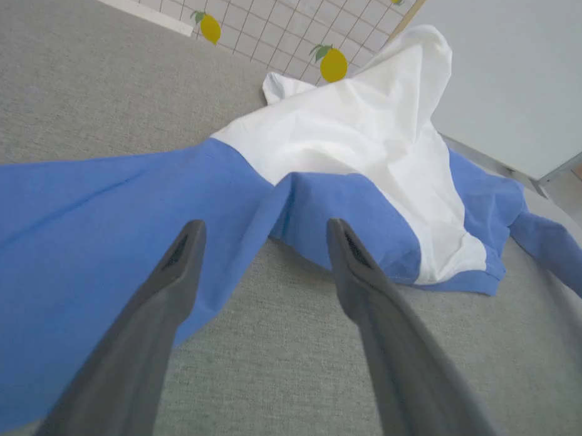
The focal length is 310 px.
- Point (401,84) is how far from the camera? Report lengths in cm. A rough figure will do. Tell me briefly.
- From the viewpoint of this photo, point (401,84) is 35 cm away.
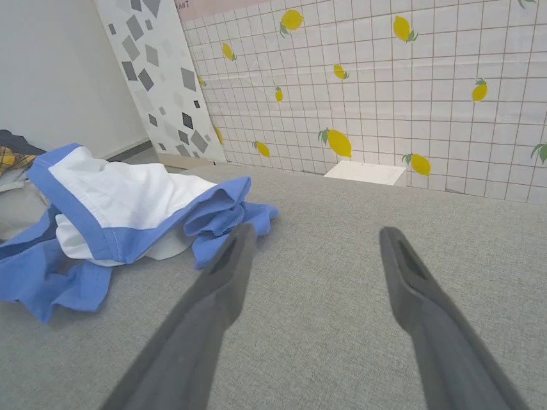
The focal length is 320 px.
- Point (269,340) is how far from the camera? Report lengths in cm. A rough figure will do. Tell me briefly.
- From the viewpoint of this photo, point (269,340) is 23 cm away.
